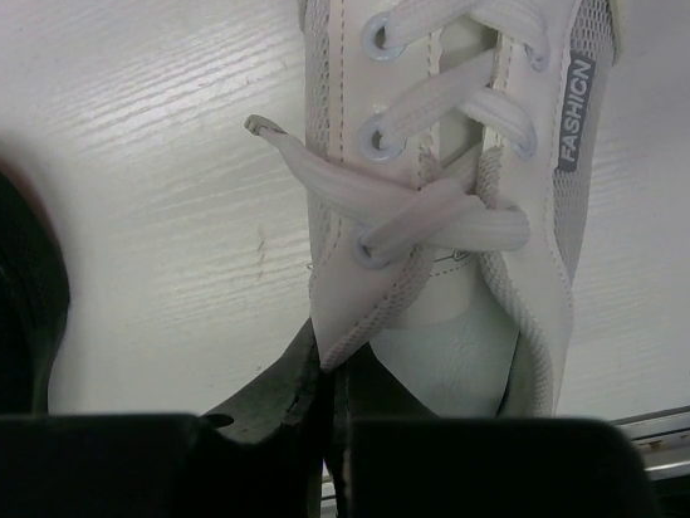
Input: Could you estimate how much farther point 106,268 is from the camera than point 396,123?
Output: Around 5.7 inches.
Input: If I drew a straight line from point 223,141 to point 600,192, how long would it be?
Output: Around 6.3 inches.
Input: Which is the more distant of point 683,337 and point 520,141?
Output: Point 683,337.
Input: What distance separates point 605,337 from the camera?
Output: Around 9.0 inches.
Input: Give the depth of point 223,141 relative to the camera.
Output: Around 8.3 inches.
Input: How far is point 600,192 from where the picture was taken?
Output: Around 8.0 inches.
